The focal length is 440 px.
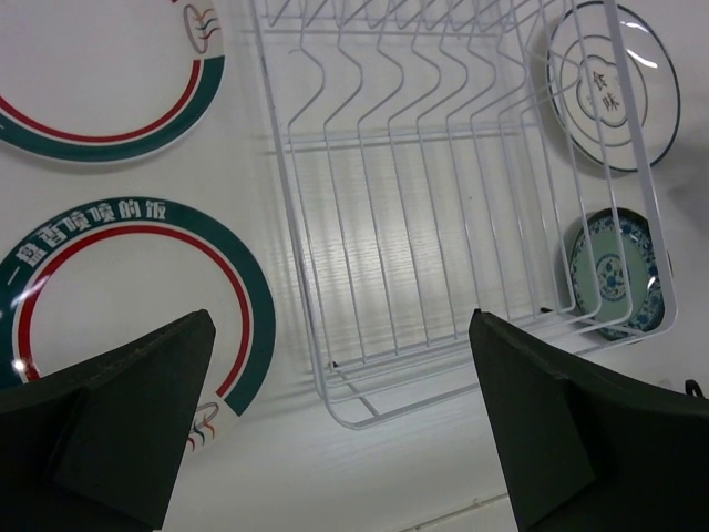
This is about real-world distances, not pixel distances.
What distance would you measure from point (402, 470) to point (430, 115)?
33.9 centimetres

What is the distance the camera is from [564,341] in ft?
1.521

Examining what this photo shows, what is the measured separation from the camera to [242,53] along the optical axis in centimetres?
37.5

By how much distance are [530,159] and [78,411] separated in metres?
0.475

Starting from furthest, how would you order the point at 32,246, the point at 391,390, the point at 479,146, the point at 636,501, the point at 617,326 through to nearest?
the point at 617,326
the point at 479,146
the point at 391,390
the point at 32,246
the point at 636,501

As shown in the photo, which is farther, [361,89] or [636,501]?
[361,89]

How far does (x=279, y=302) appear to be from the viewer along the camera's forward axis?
1.207 ft

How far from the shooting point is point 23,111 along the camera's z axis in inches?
12.31

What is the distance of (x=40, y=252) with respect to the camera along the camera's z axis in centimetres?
30.2

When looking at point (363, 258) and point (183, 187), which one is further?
point (363, 258)

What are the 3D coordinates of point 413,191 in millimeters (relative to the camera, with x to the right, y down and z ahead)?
(53, -72, 418)

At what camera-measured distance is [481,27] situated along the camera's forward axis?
46.1 cm

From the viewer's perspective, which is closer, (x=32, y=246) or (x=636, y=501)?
(x=636, y=501)

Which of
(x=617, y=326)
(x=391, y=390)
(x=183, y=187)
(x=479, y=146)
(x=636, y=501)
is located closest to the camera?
(x=636, y=501)

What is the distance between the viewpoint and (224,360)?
34.7 cm

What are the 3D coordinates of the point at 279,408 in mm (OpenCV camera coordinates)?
(-66, 118, 360)

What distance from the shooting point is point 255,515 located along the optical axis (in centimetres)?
34.7

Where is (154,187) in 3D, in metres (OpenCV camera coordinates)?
(-0.162, -0.062, 0.343)

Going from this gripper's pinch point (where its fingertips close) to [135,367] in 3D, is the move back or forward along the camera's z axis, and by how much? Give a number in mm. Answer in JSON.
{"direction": "back", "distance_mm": 51}

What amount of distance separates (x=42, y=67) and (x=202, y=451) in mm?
315

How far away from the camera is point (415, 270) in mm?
410

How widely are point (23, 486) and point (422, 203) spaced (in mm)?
384

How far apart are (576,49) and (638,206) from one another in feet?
0.654

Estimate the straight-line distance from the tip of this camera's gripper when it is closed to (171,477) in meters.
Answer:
0.067

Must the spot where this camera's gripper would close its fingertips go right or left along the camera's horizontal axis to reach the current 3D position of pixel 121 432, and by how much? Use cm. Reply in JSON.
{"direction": "left", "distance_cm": 4.4}

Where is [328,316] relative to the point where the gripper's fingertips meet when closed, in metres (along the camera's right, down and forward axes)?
(-0.020, 0.025, 0.232)
